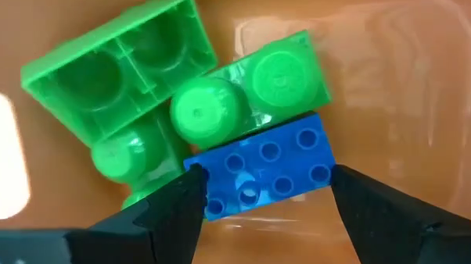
<question>Distance, please: fingertips to the blue brick at (x=264, y=169). (Unit: m)</question>
<answer>~0.012 m</answer>
